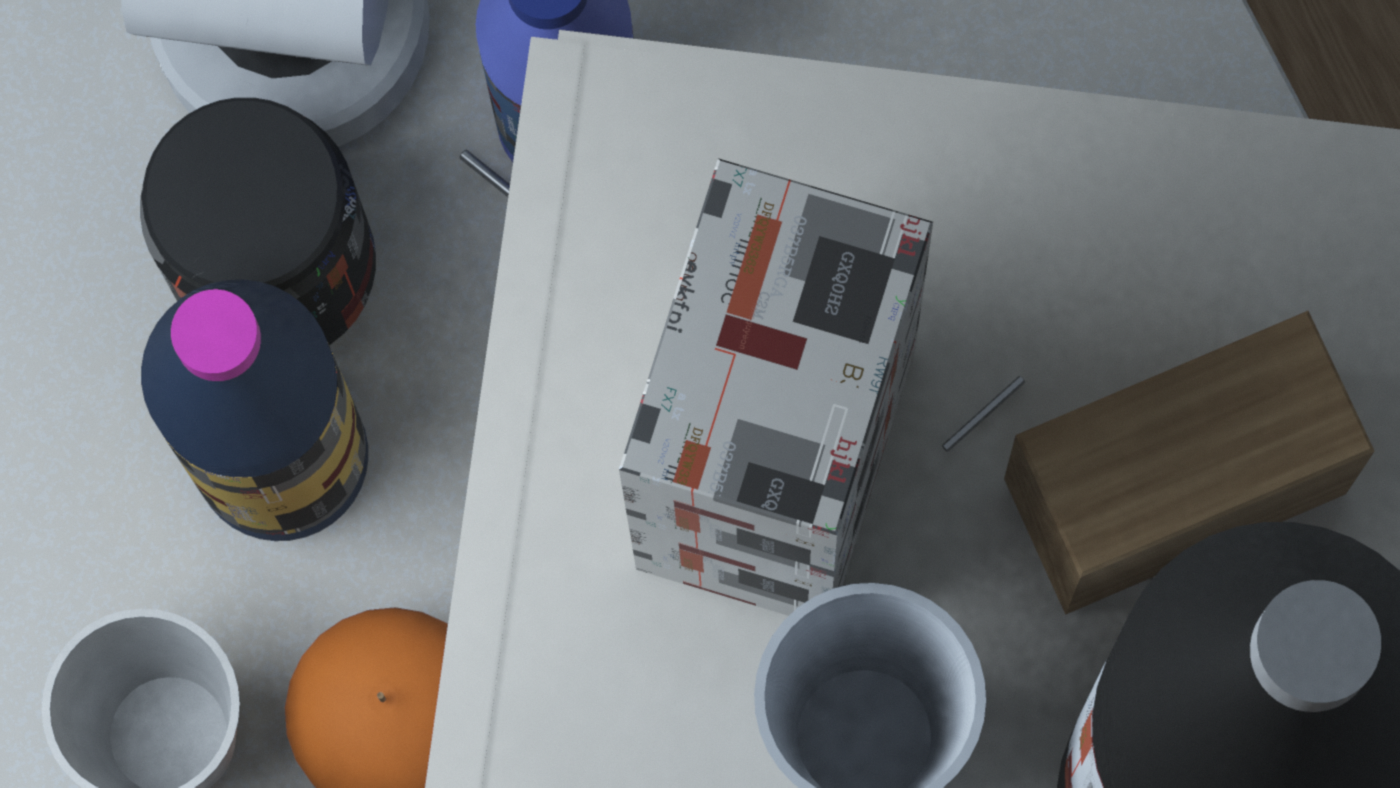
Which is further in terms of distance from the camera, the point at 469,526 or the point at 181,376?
the point at 181,376

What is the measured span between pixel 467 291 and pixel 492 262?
0.051 ft

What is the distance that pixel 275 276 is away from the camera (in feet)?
5.490

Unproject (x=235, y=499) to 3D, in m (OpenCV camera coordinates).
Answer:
(-0.175, 0.040, 1.687)

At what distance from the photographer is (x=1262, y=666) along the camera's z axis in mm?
1081

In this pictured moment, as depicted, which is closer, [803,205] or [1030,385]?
[803,205]

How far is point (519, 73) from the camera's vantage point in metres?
1.664

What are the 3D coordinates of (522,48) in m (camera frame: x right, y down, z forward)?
(-0.066, -0.128, 1.653)

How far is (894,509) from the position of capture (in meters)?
1.406

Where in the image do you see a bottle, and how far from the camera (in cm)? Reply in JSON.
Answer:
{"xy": [256, 409], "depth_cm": 159.8}

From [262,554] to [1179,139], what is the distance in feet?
1.615

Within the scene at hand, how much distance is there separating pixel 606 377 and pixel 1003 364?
0.126 m

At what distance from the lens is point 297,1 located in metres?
1.671

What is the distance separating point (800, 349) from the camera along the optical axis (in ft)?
4.099

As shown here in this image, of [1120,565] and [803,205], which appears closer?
[803,205]

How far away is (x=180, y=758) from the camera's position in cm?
174.8

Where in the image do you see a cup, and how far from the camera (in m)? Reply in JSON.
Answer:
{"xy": [869, 691], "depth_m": 1.390}

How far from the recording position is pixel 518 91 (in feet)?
5.489

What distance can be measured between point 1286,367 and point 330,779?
0.497 meters
